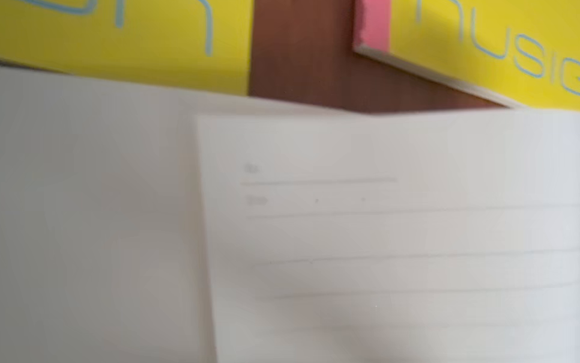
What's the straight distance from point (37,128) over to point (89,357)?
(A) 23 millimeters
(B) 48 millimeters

B

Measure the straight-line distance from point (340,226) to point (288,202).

14 millimeters

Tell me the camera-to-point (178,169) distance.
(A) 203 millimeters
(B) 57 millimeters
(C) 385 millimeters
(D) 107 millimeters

D

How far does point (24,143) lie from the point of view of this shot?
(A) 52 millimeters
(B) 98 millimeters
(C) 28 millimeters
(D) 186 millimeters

B

